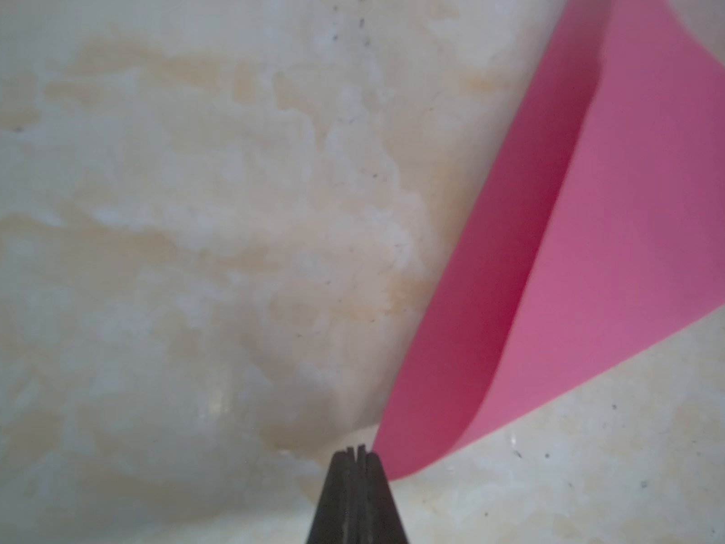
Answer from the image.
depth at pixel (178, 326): 88 mm
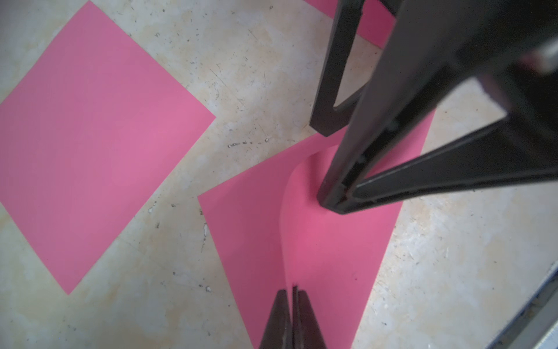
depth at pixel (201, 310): 145 mm
